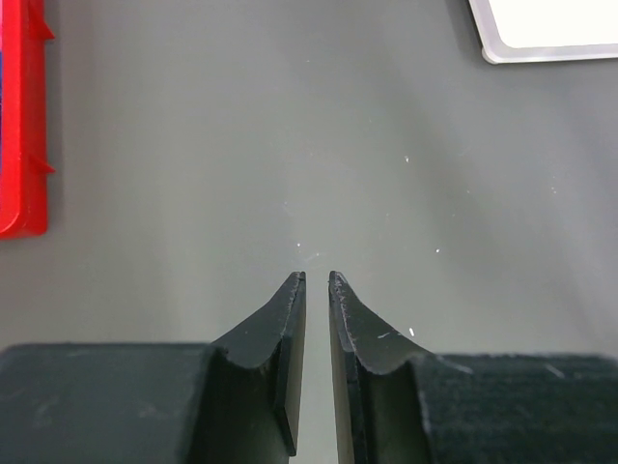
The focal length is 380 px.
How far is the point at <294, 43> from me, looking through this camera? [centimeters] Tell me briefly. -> 42.9 cm or so.
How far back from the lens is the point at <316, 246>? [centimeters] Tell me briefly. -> Maybe 38.3 cm.
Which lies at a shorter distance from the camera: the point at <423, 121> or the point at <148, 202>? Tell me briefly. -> The point at <148, 202> is closest.
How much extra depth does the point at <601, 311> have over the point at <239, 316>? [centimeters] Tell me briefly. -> by 5.7 cm
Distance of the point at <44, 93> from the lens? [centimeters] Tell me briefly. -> The camera is 37.1 cm from the point at <44, 93>.
